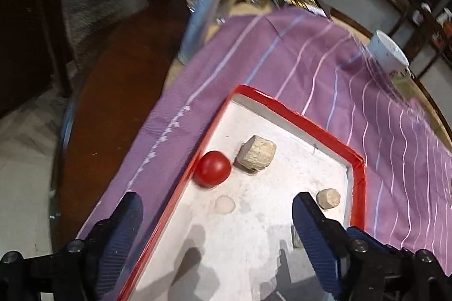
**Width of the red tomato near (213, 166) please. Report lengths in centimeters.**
Approximately 3.6 centimeters.

